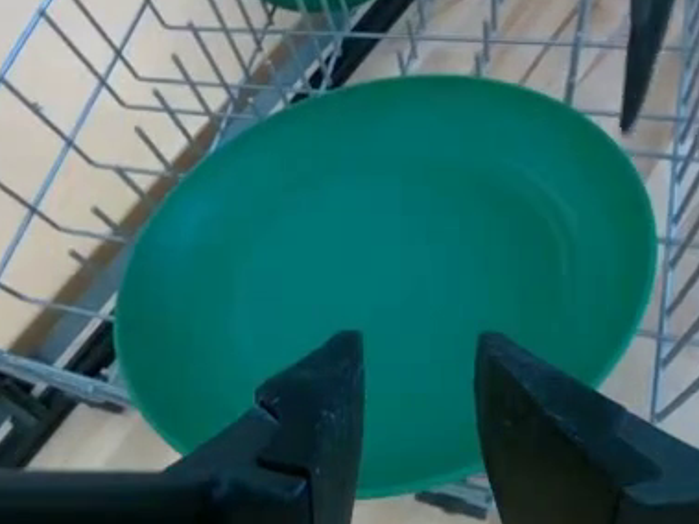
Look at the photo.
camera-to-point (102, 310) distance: 0.49 m
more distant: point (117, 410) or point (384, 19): Point (384, 19)
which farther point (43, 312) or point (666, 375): Point (43, 312)
